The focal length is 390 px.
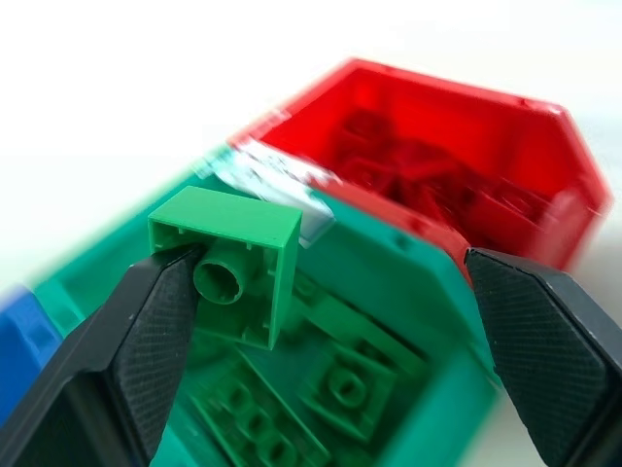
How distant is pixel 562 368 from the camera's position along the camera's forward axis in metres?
0.065

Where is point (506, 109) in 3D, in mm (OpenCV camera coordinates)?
(112, -71, 217)

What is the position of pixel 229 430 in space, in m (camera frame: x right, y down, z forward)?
(-0.033, 0.082, 0.159)

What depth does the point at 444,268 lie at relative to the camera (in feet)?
0.457

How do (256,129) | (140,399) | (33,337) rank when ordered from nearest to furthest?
(140,399) < (33,337) < (256,129)

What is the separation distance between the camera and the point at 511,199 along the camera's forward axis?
0.187m

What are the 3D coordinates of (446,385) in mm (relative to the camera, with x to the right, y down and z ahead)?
(51, 56, 141)

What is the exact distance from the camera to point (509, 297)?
8.0 cm

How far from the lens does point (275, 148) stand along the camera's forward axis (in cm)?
22.2

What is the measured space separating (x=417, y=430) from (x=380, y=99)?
0.668 feet

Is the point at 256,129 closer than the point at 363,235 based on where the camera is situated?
No

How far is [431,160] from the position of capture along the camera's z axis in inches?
8.96

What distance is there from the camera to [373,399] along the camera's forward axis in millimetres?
159

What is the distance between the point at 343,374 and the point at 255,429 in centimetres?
4.3

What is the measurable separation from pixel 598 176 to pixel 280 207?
18.7 centimetres

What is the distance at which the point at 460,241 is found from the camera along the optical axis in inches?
5.55

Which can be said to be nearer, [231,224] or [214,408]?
[231,224]

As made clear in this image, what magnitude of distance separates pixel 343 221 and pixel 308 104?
0.102m

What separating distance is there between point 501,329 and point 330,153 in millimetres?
178

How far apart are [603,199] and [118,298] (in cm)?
22.7

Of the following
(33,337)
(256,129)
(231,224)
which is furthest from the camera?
(256,129)

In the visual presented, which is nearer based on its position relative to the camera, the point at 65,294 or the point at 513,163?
the point at 65,294

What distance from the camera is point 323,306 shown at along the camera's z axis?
0.198 m
